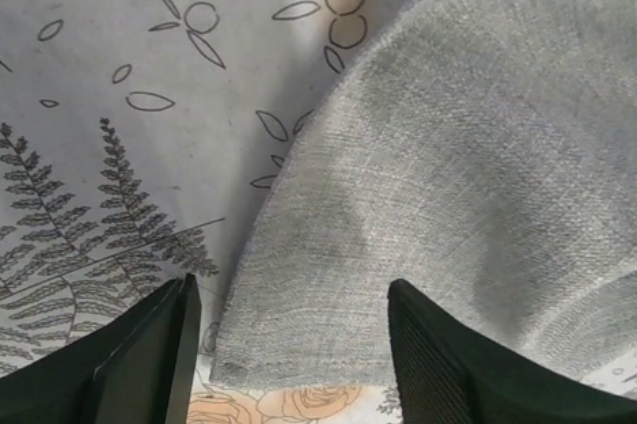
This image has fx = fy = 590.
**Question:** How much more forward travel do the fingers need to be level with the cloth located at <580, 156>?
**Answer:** 0.7 in

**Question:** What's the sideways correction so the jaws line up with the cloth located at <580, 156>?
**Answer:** right by 2.8 in

